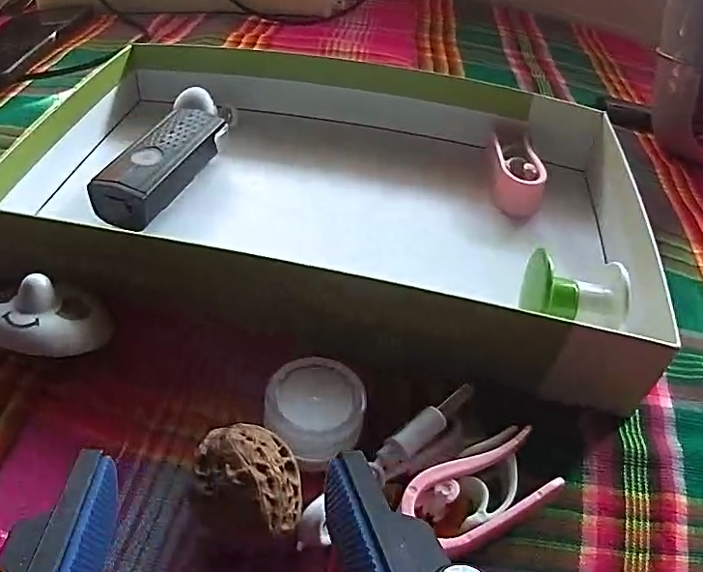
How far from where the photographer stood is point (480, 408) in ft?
0.582

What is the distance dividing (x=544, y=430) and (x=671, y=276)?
0.377 feet

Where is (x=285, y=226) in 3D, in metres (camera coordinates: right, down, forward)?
(-0.025, -0.023, 0.229)

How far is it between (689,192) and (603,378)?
0.614ft

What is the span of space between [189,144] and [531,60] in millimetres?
288

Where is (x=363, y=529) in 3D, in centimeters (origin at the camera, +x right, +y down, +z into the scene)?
(0.3, 3.9, 9.2)

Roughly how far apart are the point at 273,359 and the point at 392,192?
0.101 metres

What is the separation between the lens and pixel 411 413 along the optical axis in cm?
17.4

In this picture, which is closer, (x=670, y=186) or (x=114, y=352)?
(x=114, y=352)

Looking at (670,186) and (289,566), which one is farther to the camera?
(670,186)

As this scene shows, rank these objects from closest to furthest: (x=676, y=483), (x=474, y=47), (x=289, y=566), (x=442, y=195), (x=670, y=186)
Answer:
(x=289, y=566) < (x=676, y=483) < (x=442, y=195) < (x=670, y=186) < (x=474, y=47)

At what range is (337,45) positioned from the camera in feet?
1.218

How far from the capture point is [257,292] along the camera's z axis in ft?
0.566

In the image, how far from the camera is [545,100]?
0.261 meters

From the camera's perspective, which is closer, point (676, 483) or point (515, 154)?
point (676, 483)

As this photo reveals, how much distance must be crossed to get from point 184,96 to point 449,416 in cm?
18.7

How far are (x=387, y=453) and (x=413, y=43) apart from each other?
0.328 metres

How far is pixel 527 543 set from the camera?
14.7 cm

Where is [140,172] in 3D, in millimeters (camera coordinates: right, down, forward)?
(-77, -43, 209)

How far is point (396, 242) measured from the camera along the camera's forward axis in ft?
0.750

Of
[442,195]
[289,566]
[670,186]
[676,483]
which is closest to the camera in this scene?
[289,566]

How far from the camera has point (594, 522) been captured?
6.02 inches

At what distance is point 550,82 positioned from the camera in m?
0.377
